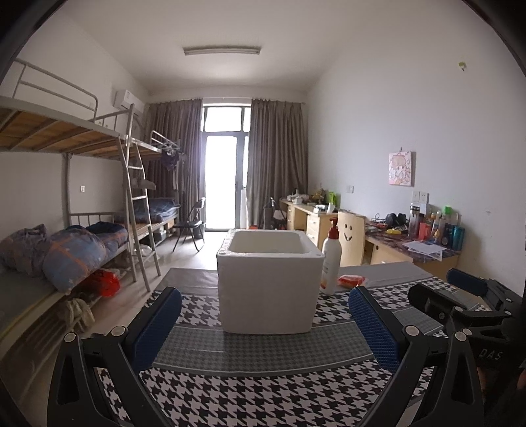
The true width of the white box @ (x=269, y=272) is 16.2 cm.
The photo places the white box @ (x=269, y=272) at a depth of 30.5 cm.
